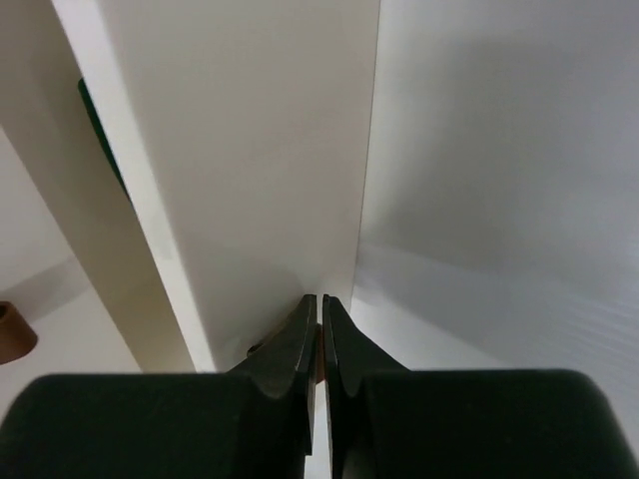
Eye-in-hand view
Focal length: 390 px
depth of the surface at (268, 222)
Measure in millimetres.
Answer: 116 millimetres
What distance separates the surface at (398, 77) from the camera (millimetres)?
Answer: 116 millimetres
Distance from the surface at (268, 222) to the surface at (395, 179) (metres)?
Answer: 0.047 metres
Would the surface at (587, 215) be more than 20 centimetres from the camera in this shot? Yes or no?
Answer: No
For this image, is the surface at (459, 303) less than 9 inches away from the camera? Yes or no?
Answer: Yes
